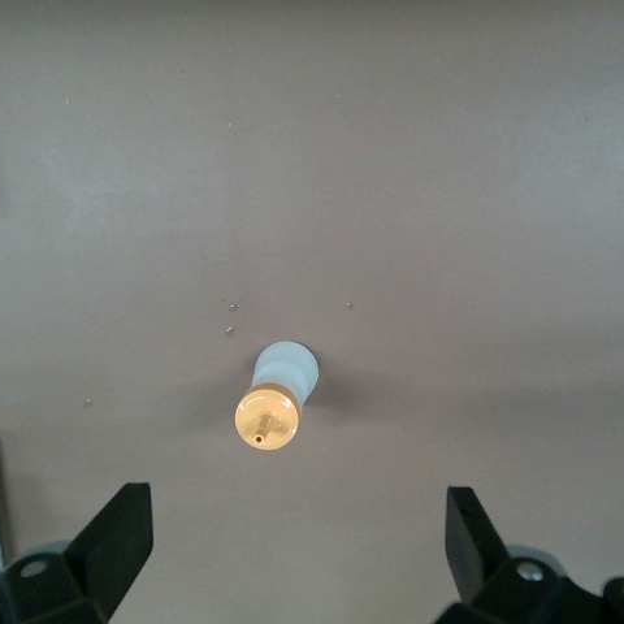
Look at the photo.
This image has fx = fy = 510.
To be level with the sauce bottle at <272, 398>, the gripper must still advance 10 inches.
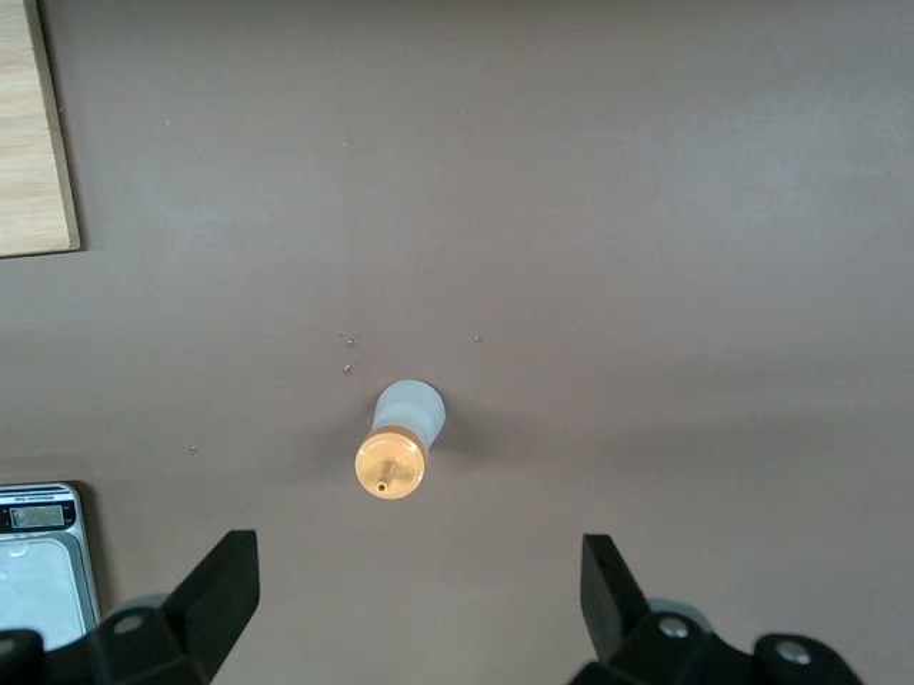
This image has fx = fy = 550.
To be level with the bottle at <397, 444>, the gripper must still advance 10 inches.
